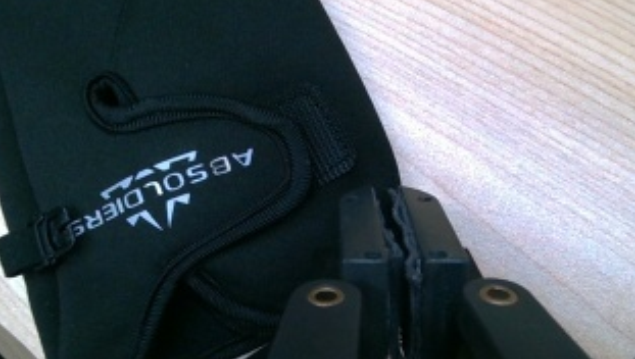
Estimate how far the surface at (178, 52) lies from the surface at (145, 345) in the physical scene. Use inches. Use a full sentence. -> The surface at (145, 345) and the surface at (178, 52) sit about 2.6 in from each other.
I want to know how far the surface at (150, 182) is from the surface at (47, 125). Use inches. Use a full sentence. -> The distance from the surface at (150, 182) to the surface at (47, 125) is 1.2 in.
Estimate depth: the surface at (631, 117). Use inches. Use a full sentence. -> Looking through the camera, the surface at (631, 117) is about 4.6 in away.
What depth does the camera see the surface at (47, 125) at, in inches? Use a full sentence. -> The depth at the surface at (47, 125) is 4.1 in.
Say which is nearer to the lens: the surface at (145, 345) or the surface at (587, 117). Use a full sentence. -> When the surface at (145, 345) and the surface at (587, 117) are compared by distance to the camera, the closer is the surface at (145, 345).
i need the depth for the surface at (178, 52)
Use inches. Use a full sentence. -> The surface at (178, 52) appears at a camera distance of 4.3 in.
From this vantage point, how far off is the surface at (150, 182), in inches? Use a full sentence. -> From the lens, the surface at (150, 182) is about 3.7 in away.
